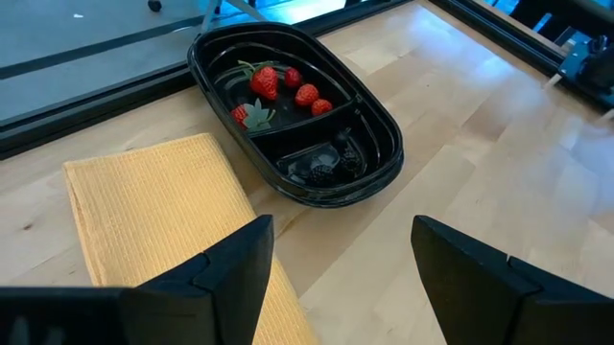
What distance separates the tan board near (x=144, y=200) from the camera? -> Maybe 8.7 in.
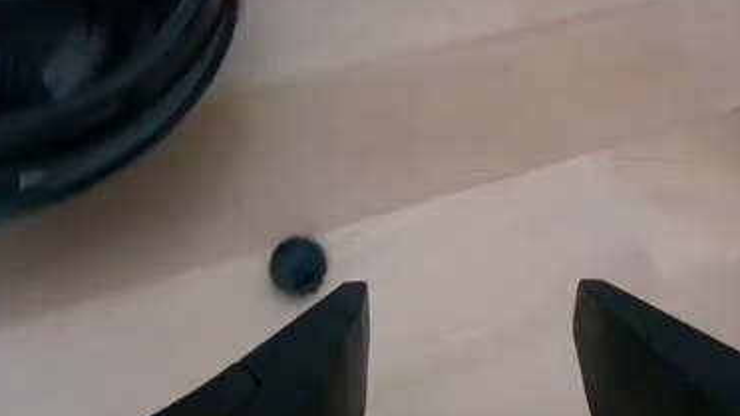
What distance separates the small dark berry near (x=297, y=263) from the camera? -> Maybe 6.7 in.
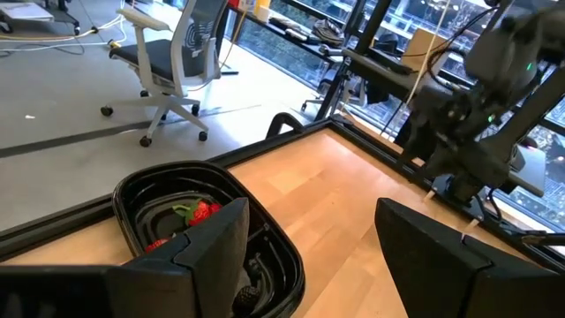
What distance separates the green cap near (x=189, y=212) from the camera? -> Maybe 14.2 in.
